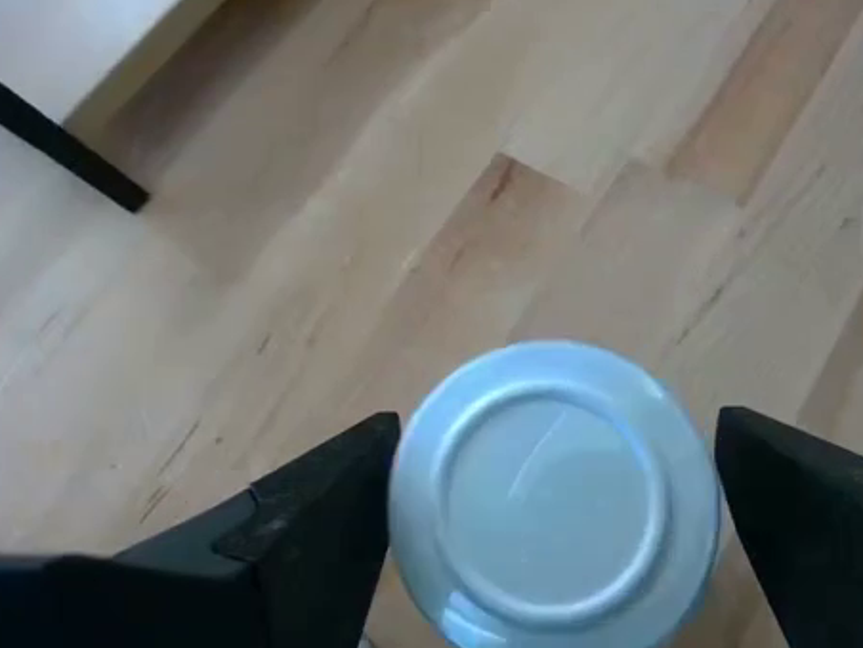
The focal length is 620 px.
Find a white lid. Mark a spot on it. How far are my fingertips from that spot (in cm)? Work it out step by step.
Where the fingertips would meet: at (552, 439), depth ≈ 11.0 cm
White lid: at (556, 488), depth ≈ 8.5 cm
Forward = object depth − fingertip depth = 8.5 − 11.0 = -2.5 cm
Right of the fingertips ≈ -0.2 cm
Down from the fingertips ≈ 0.2 cm
Distance = √(forward² + right² + down²) = √((-2.5)² + (-0.2)² + 0.2²) = 2.5 cm
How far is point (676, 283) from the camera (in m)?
0.203
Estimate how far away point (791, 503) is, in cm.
8.2
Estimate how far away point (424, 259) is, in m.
0.221
